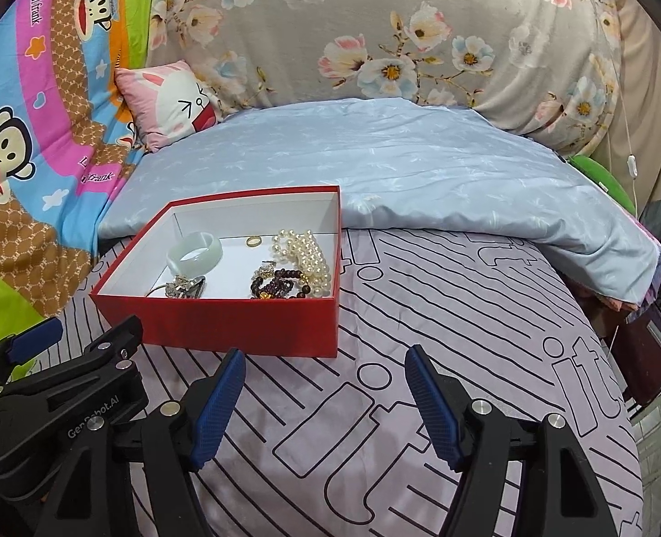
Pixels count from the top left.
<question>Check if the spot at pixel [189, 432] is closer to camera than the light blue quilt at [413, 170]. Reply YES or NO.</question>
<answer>YES</answer>
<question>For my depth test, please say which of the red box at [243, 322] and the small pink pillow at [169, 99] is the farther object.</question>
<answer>My answer is the small pink pillow.</answer>
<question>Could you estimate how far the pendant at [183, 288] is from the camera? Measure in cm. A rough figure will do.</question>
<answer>The pendant at [183, 288] sits about 28 centimetres away.</answer>
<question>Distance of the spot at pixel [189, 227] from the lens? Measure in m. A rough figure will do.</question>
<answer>Its depth is about 0.35 metres.</answer>
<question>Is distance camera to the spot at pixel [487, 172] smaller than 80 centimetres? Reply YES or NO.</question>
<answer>YES</answer>
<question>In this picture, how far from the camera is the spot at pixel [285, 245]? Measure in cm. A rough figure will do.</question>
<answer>30 centimetres.</answer>
